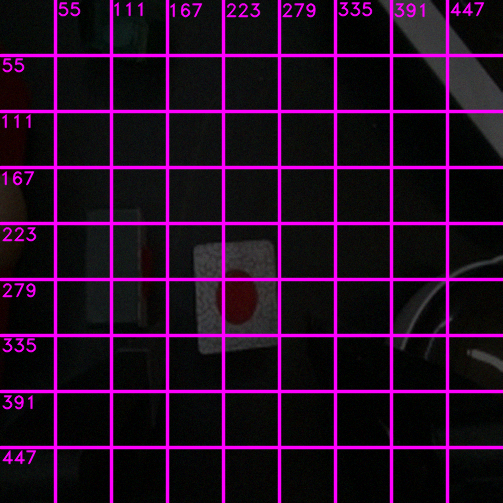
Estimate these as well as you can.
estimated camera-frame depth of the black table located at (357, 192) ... 19.0 centimeters
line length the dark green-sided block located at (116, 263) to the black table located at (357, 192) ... 13.0 centimeters
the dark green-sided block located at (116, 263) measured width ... 2.2 centimeters
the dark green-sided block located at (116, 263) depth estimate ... 14.3 centimeters
